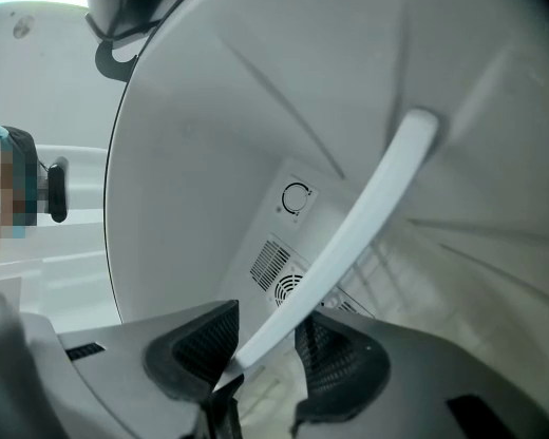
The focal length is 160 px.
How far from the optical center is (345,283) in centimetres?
20.9

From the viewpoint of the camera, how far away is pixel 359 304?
7.82 inches

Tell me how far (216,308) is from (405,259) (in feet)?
0.75

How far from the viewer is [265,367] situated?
232 mm

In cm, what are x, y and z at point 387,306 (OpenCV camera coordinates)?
(16.2, 12.1, 18.0)

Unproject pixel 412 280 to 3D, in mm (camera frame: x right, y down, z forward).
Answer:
(184, 78, 166)

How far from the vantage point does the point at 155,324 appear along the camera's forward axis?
0.154ft

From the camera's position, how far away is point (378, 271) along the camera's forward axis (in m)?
0.19

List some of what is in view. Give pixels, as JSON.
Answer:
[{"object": "dial", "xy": [296, 199]}]

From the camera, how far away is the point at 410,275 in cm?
16.8

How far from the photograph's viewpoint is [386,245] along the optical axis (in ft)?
0.62

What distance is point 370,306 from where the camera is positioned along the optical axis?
192 millimetres
